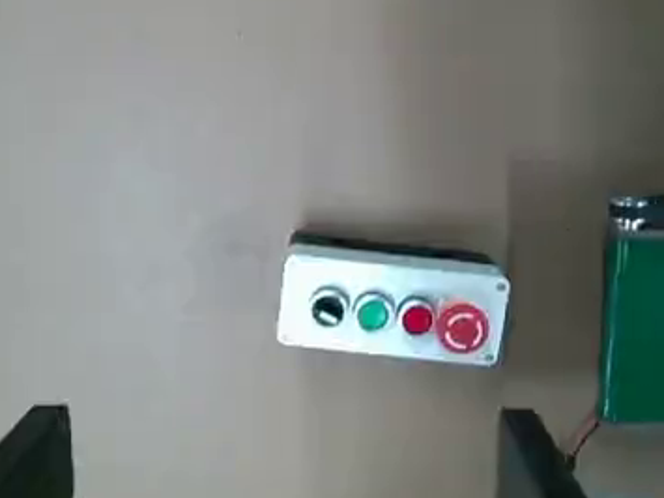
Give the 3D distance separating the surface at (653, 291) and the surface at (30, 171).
0.50 m.

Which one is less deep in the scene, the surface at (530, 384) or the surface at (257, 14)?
The surface at (257, 14).

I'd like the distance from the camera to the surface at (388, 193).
0.60 m.

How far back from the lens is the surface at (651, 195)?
0.56 m.

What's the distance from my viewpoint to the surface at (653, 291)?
0.56 m.

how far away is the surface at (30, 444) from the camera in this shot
0.13 m.

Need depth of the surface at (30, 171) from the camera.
0.59 m.

